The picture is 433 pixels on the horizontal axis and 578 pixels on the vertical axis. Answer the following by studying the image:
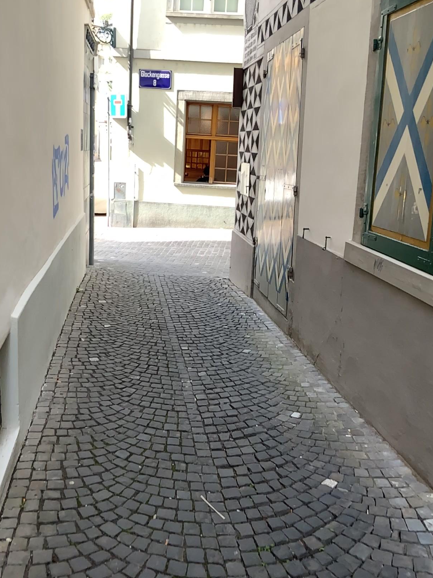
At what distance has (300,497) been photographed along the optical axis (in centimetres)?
282

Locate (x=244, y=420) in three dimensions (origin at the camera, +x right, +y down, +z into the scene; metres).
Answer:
(0.18, 0.83, 3.64)

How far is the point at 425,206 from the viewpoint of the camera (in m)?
2.99

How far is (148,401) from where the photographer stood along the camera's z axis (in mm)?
3807

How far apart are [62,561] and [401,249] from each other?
7.66 ft

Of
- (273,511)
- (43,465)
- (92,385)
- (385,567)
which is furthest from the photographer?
(92,385)

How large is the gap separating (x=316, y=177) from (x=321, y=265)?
0.70m

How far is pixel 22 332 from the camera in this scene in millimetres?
3052

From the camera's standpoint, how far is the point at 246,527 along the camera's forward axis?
2584 mm

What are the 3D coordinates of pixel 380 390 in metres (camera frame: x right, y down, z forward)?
(0.99, 0.61, 3.46)

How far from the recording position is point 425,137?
9.69ft

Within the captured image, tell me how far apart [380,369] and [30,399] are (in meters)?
2.10

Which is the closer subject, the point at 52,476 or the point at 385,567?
the point at 385,567

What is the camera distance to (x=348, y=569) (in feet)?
7.72

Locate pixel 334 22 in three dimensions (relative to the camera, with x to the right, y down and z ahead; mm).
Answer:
(858, -1927, 4055)

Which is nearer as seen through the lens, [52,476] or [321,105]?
[52,476]

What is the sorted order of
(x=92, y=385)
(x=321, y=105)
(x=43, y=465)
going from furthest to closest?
(x=321, y=105)
(x=92, y=385)
(x=43, y=465)

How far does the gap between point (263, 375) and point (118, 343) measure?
131cm

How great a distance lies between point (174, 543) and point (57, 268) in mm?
2852

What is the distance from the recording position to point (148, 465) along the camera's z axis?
3017 mm

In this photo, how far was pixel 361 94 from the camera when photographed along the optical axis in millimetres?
3696

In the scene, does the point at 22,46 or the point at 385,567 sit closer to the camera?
the point at 385,567

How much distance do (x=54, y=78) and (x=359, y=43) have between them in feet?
7.58
